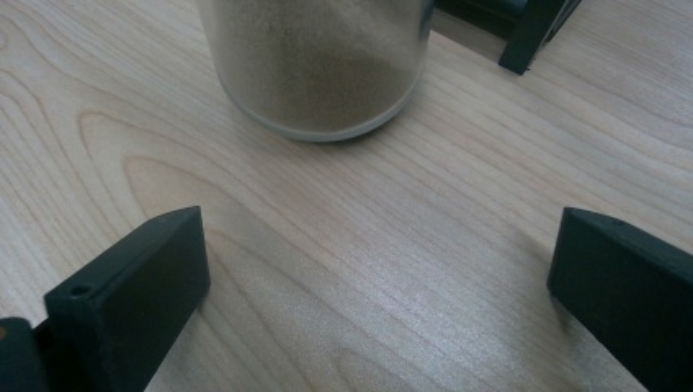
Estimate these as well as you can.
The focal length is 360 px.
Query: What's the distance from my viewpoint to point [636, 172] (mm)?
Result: 87
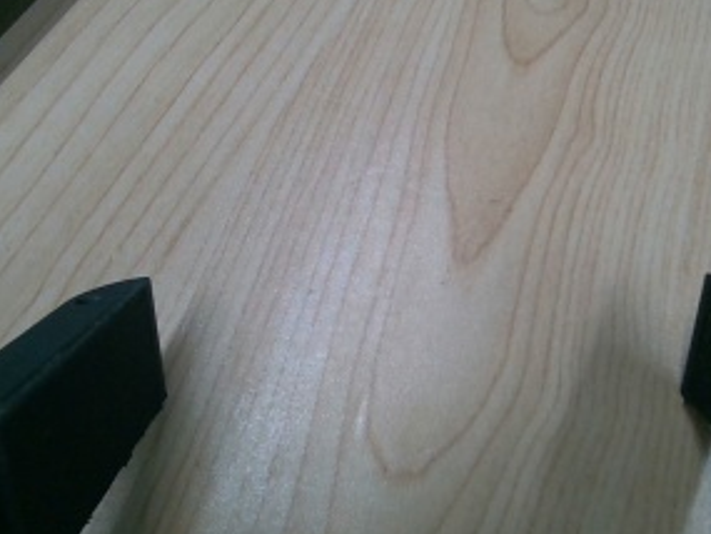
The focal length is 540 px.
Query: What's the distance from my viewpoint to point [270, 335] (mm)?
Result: 125
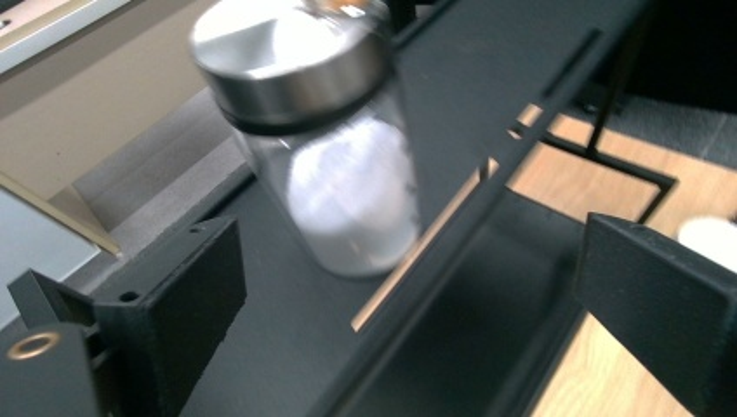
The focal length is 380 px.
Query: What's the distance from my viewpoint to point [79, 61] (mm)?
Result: 1070
